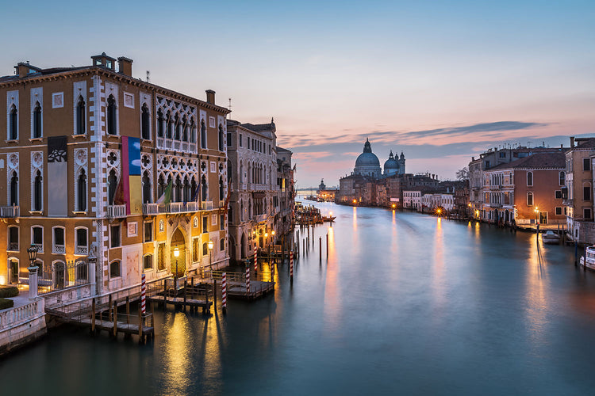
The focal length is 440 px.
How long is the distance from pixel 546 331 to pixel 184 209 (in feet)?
60.4

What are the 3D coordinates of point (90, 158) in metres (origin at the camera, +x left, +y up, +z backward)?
(9.16, 1.74, -19.70)

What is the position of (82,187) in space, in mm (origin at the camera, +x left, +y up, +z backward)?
(9716, 485, -20125)

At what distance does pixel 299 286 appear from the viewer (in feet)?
89.1

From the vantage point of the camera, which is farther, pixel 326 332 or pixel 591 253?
pixel 591 253

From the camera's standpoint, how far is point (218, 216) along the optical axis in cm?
2939

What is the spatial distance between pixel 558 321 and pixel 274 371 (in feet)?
43.9

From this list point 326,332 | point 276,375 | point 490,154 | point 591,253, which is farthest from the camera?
point 490,154

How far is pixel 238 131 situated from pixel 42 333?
19504mm

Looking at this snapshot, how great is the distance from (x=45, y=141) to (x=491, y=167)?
6942 cm

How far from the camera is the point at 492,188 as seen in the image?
6981cm

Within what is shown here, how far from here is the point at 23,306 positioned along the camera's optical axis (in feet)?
52.8

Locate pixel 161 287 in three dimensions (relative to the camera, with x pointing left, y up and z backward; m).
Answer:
(7.13, -4.68, -23.30)

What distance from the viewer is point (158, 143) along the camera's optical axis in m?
23.3

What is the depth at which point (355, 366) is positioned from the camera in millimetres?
14828

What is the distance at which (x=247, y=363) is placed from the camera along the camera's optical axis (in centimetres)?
1509

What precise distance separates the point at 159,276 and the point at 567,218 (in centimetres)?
4429

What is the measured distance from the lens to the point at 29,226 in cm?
2106

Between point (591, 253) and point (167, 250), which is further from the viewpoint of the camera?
point (591, 253)

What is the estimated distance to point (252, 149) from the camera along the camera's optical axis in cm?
3597

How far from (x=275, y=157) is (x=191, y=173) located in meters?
19.1

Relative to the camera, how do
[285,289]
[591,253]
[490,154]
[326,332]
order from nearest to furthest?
1. [326,332]
2. [285,289]
3. [591,253]
4. [490,154]
